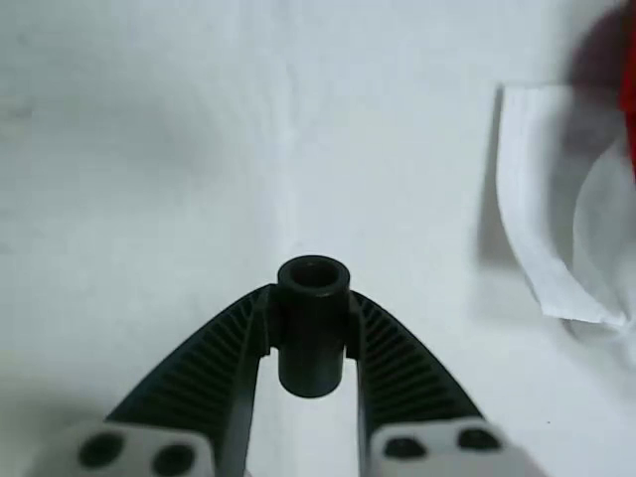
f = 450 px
### How much distance separates the camera from the black sleeve at (x=313, y=333)? In m, please.
0.129

### Measure pixel (x=471, y=146) to the black sleeve at (x=313, y=333), straight line. In m, please.
0.137

### Tell me if pixel (x=368, y=88) is nearer to the camera than 0.3 meters. True or false?
True.

### How far off is pixel (x=295, y=310) from whoever took this picture? In m, please.
0.126

### Please report the distance between the lens and pixel (x=471, y=146). In m, please.
0.219

### Which of these is closer to the viewer: pixel (x=255, y=333) or pixel (x=495, y=243)?
pixel (x=255, y=333)

